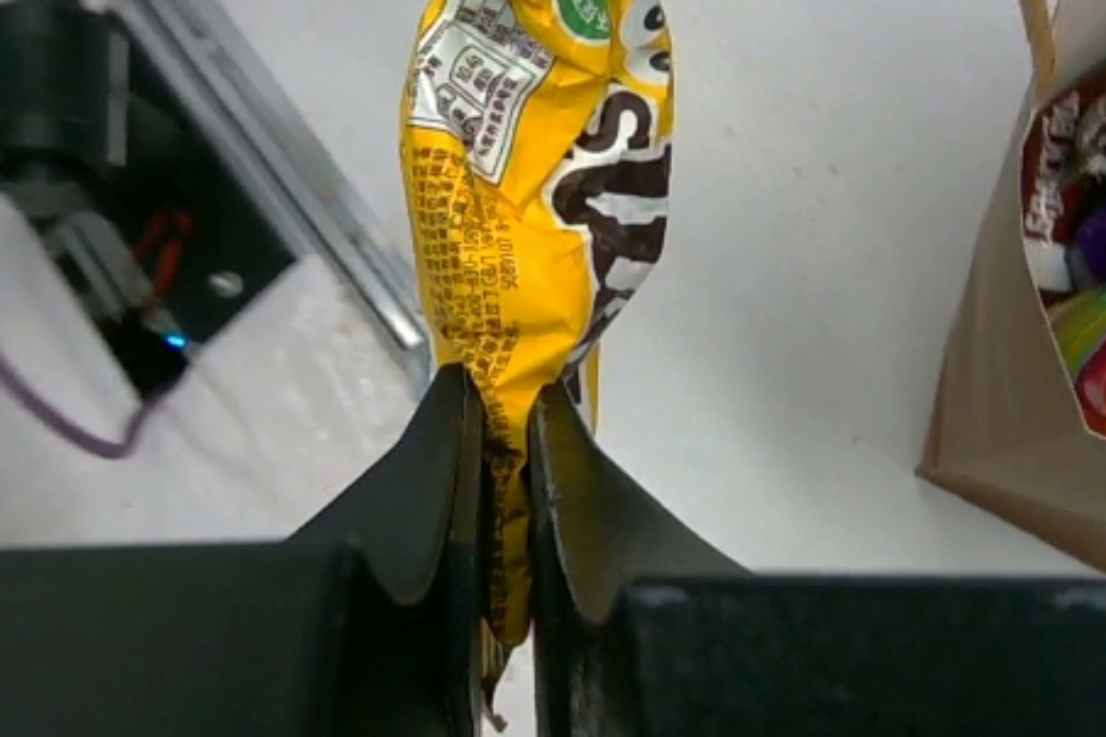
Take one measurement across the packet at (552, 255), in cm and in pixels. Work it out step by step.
Physical span ≈ 3.2 cm
Edges: (416, 255), (657, 255)
Span in pixels = 657 - 416 = 241 px
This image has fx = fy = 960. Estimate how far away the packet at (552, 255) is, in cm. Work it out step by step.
Depth = focal length · physical span / span in pixels = 960 · 3.2 / 241 = 12.7 cm
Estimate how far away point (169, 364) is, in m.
0.502
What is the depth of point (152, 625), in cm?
3.3
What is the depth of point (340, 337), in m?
0.479
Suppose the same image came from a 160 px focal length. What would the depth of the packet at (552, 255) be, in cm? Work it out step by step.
Depth = focal length · physical span / span in pixels = 160 · 3.2 / 241 = 2.1 cm
